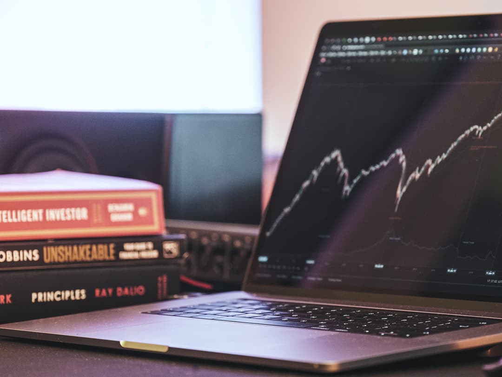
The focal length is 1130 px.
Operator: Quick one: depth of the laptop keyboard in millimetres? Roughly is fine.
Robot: Its depth is about 810mm.
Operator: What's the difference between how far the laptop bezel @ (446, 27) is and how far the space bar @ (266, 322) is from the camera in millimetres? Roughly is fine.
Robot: Approximately 145mm.
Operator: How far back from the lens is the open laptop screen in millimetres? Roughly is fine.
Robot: About 891mm from the camera.
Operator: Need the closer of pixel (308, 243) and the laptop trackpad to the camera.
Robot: It looks like the laptop trackpad is nearer.
